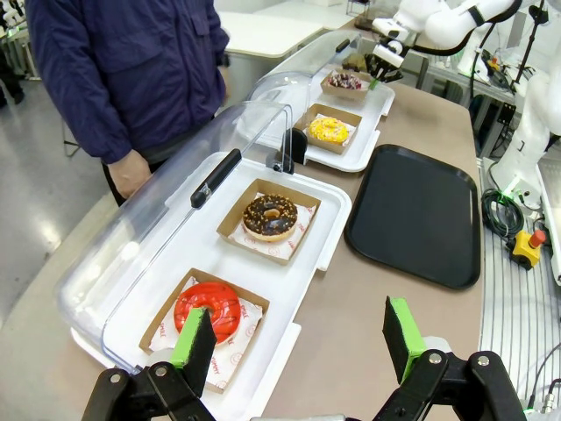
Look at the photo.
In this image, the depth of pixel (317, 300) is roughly 46 centimetres.
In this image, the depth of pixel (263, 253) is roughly 49 centimetres.
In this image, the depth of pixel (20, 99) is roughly 255 centimetres.
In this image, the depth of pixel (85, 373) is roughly 36 centimetres.
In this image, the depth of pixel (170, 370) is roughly 9 centimetres.
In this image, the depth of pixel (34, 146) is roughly 204 centimetres.
